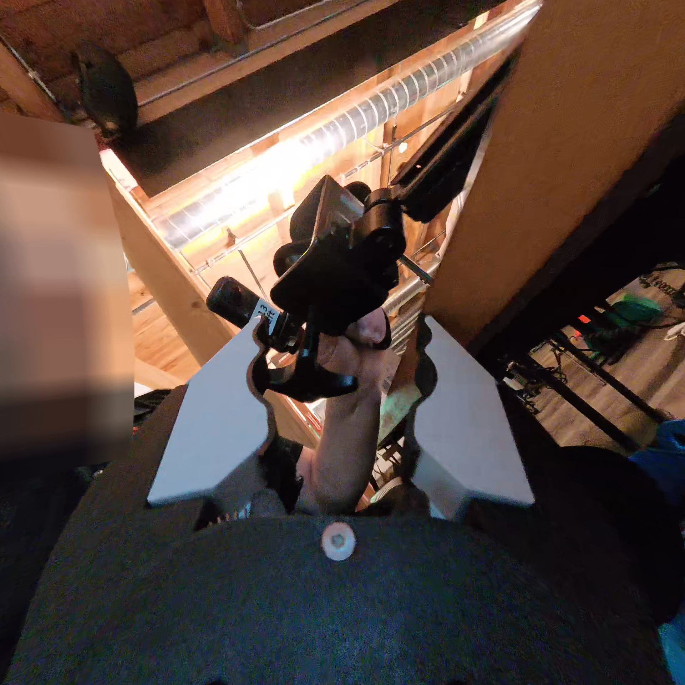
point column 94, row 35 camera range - 5.5 ft
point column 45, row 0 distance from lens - 4.9 ft
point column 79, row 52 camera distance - 4.5 ft
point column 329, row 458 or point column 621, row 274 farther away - point column 329, row 458
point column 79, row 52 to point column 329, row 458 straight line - 7.3 ft
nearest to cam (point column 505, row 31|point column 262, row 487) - point column 262, row 487
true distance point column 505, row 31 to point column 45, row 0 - 11.6 ft
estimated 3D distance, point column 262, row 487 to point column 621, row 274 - 0.9 ft
